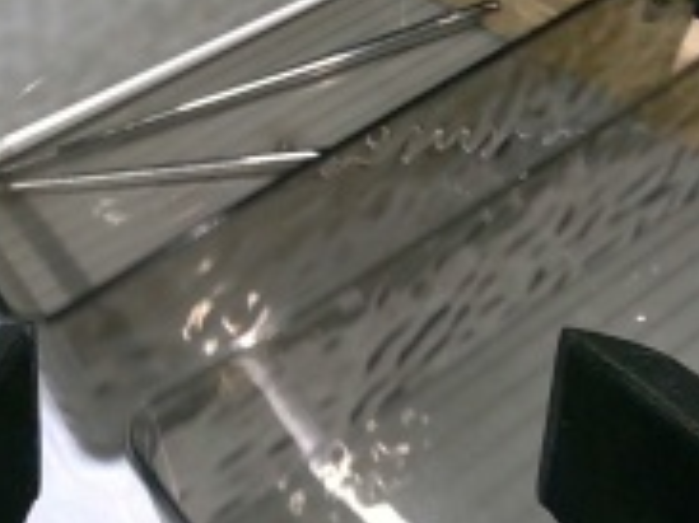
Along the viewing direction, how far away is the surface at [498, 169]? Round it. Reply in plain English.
Along the camera's viewing axis, the surface at [498, 169] is 29 centimeters out.

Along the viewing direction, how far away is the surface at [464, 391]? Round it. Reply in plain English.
Along the camera's viewing axis, the surface at [464, 391] is 26 centimeters out.

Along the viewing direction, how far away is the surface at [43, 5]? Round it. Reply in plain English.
Along the camera's viewing axis, the surface at [43, 5] is 31 centimeters out.

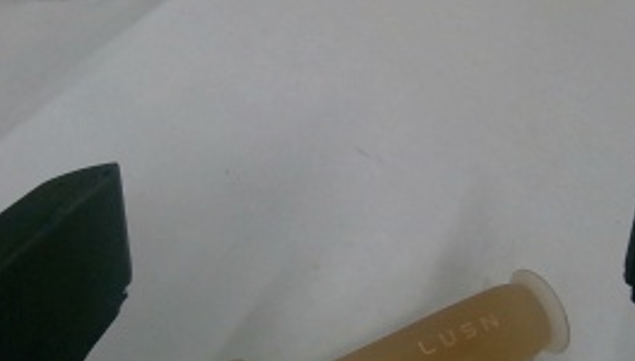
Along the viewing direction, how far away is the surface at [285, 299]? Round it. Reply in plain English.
Along the camera's viewing axis, the surface at [285, 299] is 14 centimeters out.

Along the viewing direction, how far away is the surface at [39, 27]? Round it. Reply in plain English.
Along the camera's viewing axis, the surface at [39, 27] is 19 centimeters out.

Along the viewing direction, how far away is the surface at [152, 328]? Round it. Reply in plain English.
Along the camera's viewing axis, the surface at [152, 328] is 13 centimeters out.

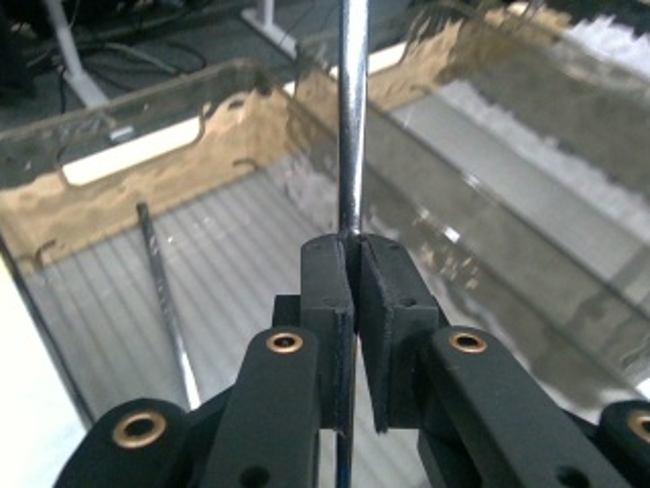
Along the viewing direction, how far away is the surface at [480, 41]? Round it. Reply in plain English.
Along the camera's viewing axis, the surface at [480, 41] is 34 centimeters out.

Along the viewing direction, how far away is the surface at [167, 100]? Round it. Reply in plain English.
Along the camera's viewing axis, the surface at [167, 100] is 24 centimeters out.

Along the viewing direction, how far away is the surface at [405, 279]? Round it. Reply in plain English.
Along the camera's viewing axis, the surface at [405, 279] is 9 centimeters out.

